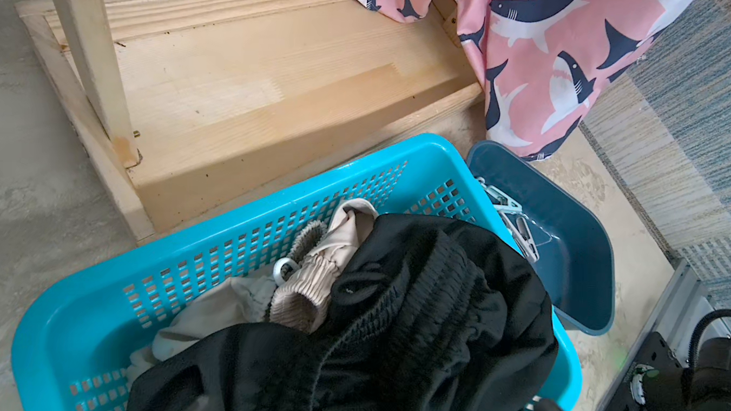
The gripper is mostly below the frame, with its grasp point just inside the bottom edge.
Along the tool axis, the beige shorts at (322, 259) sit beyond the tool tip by 150 millimetres.
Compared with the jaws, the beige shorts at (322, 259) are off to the left.
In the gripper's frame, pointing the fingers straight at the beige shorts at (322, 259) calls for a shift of 42 millimetres to the left and 79 millimetres down.
